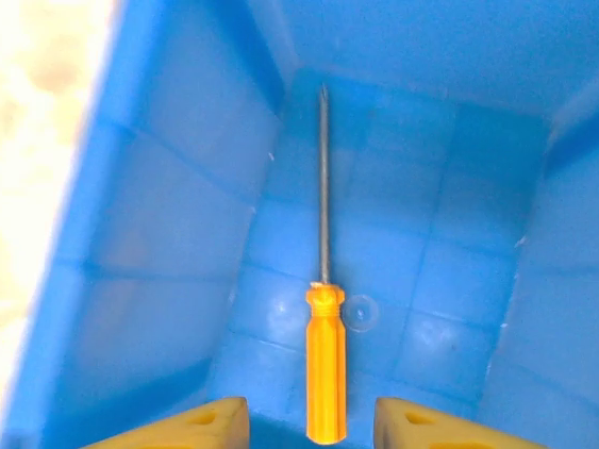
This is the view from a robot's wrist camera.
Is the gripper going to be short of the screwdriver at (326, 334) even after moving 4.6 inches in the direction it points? No
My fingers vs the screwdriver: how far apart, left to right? Something like 0.3 inches right.
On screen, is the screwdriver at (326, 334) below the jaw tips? No.
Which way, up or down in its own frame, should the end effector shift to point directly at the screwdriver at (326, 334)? It's down.
